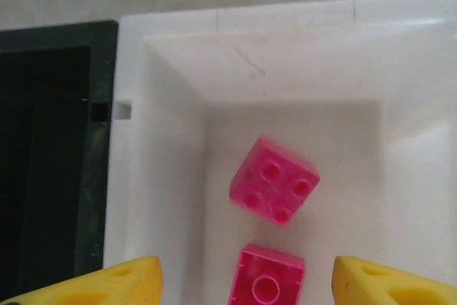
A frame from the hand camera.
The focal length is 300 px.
Question: vertically in the picture, does the pink brick at (266, 288) go down or up to reach the black tray at (57, 69)?
Answer: up

Question: Looking at this image, is the white tray at (372, 85) placed to the right or the left of the pink brick at (266, 288)?
Answer: right

Question: quick one: does the black tray at (57, 69) move right or left to get to the pink brick at (266, 288)?
Answer: right

Question: If the gripper has to get closer to the white tray at (372, 85), which way should it move vertically in the image, down or up?
Answer: up

